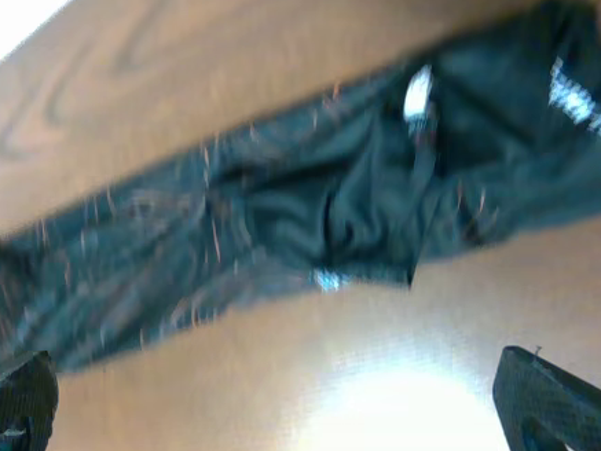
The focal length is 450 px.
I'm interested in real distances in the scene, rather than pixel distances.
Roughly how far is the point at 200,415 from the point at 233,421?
3.2 centimetres

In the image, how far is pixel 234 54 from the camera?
35.2 cm

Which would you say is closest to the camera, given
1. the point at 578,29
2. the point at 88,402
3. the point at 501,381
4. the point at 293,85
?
the point at 501,381

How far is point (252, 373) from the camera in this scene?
0.344 meters

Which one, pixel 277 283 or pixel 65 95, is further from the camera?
pixel 65 95

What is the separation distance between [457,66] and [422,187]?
0.076m

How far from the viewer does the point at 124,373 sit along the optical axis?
397 mm

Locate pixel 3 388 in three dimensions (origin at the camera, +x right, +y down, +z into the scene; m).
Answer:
(-0.052, 0.029, 0.075)

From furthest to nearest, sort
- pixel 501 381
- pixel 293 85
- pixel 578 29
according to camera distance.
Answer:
1. pixel 293 85
2. pixel 578 29
3. pixel 501 381

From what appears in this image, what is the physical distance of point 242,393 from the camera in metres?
0.347

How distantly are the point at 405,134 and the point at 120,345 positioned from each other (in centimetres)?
30.7

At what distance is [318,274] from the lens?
0.303 metres

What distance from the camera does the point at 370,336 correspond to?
0.307 meters

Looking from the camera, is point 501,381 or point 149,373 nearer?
point 501,381

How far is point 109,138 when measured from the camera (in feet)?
1.337

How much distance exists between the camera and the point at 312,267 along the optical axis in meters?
0.294

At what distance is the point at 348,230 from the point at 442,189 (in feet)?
0.204

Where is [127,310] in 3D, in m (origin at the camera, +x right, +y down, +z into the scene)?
(-0.155, 0.076, 0.389)

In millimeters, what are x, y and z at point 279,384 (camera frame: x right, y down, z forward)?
(-16, 119, 335)

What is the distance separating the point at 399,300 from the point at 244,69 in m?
0.210

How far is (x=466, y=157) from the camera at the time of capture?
25.5 cm

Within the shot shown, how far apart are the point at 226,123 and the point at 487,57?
19.2 centimetres
